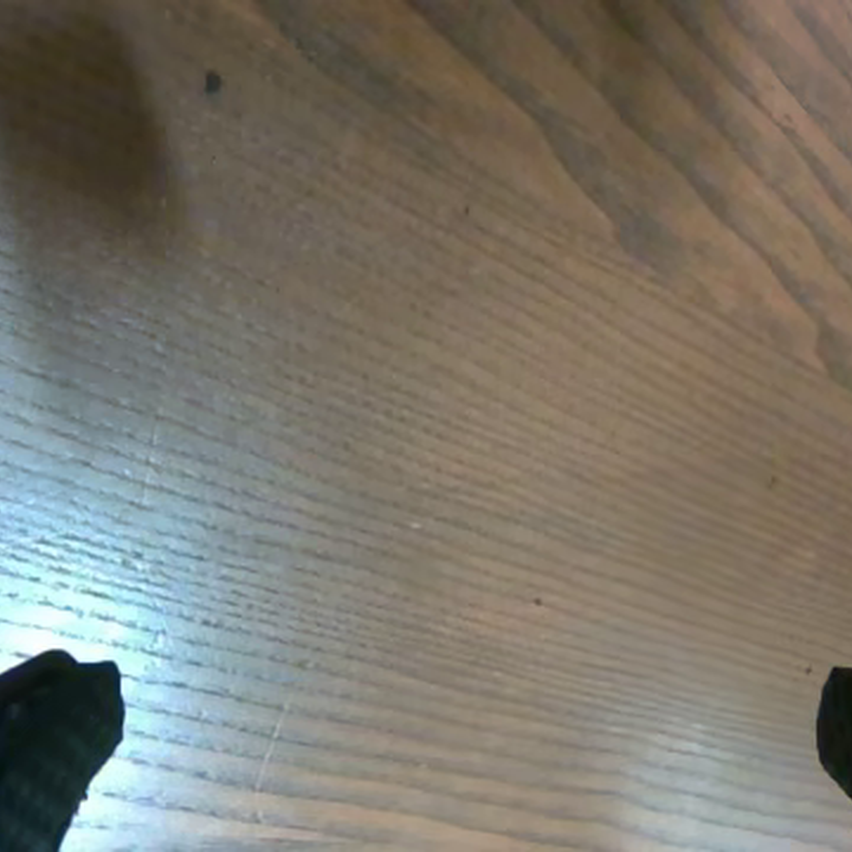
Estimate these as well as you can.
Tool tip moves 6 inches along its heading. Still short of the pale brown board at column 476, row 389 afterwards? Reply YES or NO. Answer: NO
